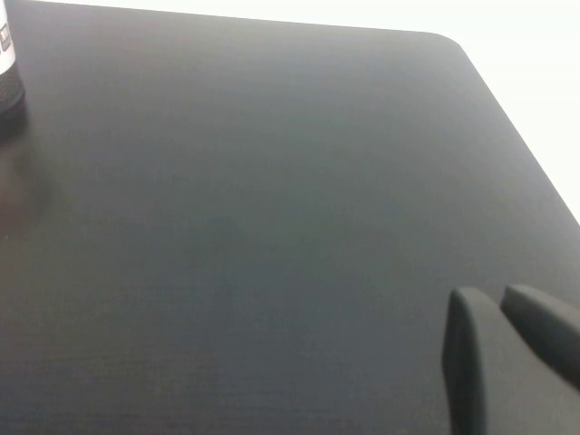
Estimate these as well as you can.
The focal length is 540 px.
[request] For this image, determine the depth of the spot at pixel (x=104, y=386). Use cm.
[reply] Approximately 23.8 centimeters.
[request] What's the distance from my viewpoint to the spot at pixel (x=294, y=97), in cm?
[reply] Approximately 44.1 centimeters.
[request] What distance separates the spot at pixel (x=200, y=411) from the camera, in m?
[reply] Approximately 0.235 meters.
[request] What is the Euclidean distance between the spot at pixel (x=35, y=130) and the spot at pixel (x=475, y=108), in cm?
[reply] Approximately 34.5 centimeters.
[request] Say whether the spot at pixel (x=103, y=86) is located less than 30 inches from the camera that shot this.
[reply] Yes.
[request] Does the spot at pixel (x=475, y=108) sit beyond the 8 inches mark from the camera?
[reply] Yes.
